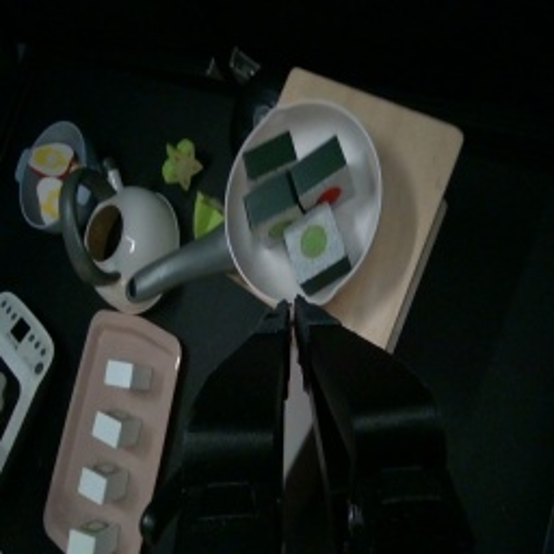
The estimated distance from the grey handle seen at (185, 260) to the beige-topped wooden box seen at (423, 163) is 0.19 m.
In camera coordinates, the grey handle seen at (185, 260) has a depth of 0.27 m.
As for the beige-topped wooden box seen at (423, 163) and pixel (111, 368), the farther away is pixel (111, 368).
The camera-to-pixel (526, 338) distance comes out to 0.30 m.
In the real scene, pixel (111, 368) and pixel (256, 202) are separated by 0.27 m, point to point.
